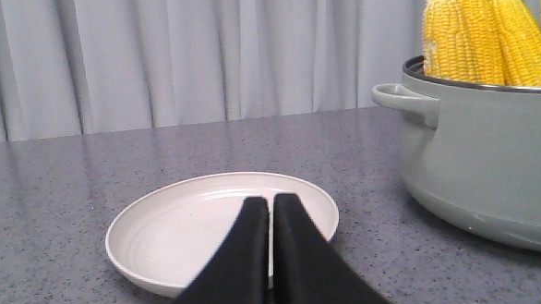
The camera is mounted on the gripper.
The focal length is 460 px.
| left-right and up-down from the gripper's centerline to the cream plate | 8.6 cm to the left, 18.0 cm down. |
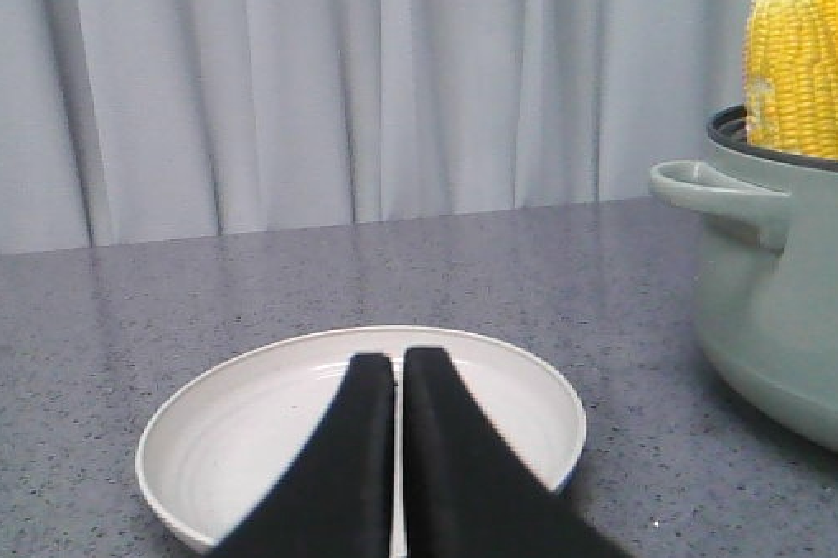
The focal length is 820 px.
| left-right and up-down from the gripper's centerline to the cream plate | 7.5 cm to the left, 17.4 cm down. |
